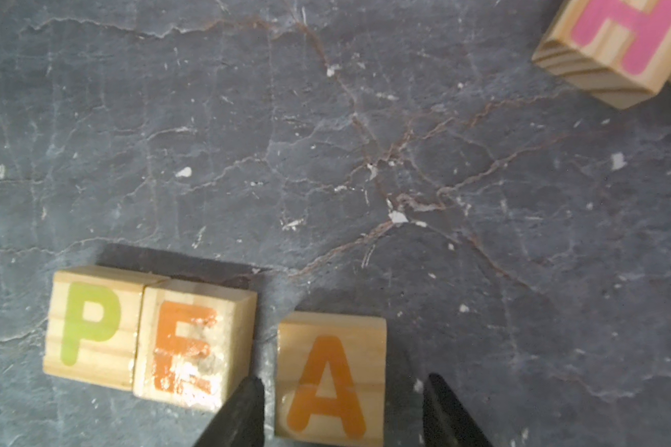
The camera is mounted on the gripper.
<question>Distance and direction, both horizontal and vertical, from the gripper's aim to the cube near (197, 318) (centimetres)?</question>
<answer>4.3 cm left and 1.8 cm up</answer>
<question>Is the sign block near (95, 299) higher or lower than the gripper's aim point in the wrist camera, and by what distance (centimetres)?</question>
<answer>2.0 cm up</answer>
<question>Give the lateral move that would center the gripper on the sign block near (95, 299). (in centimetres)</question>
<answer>7.5 cm left</answer>
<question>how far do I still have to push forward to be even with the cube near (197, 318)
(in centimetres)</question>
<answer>1.2 cm</answer>
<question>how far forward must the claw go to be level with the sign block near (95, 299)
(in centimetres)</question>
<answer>1.7 cm</answer>
